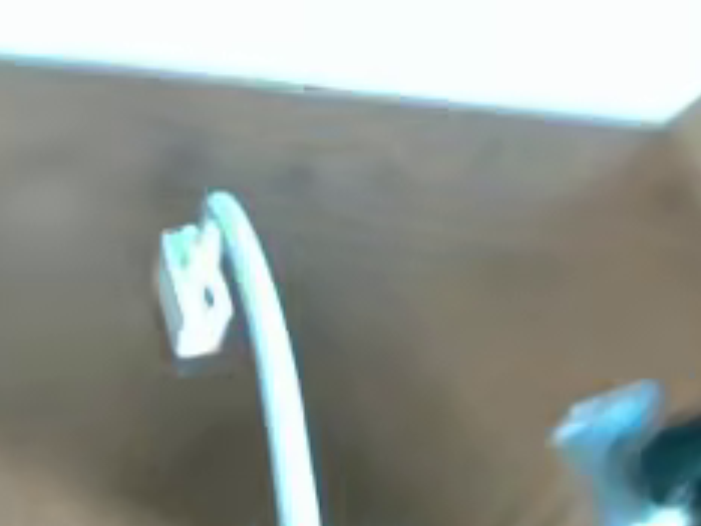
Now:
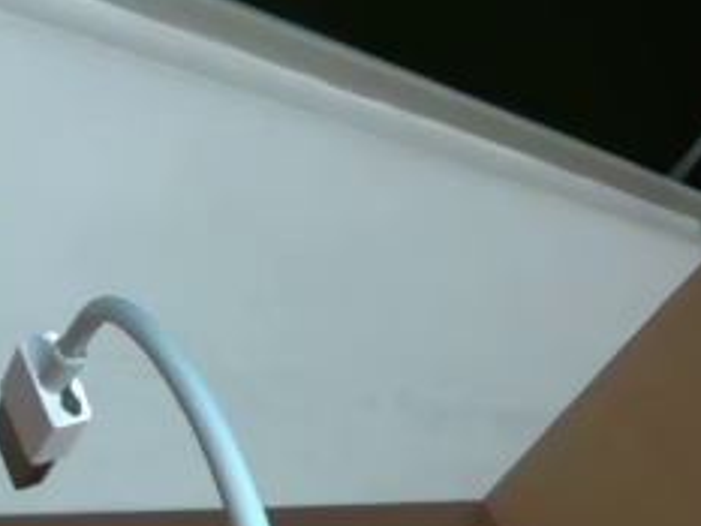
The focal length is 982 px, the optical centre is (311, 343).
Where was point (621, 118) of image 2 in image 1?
out of view
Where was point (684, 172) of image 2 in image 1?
out of view
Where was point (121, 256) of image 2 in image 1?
out of view
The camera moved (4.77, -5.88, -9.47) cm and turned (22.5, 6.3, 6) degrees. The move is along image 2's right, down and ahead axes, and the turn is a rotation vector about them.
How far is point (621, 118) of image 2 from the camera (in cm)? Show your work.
Match in image 1: out of view, so can't triangulate
Estimated depth: about 79.3 cm
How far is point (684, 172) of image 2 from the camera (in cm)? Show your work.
Match in image 1: out of view, so can't triangulate
Estimated depth: about 89.1 cm
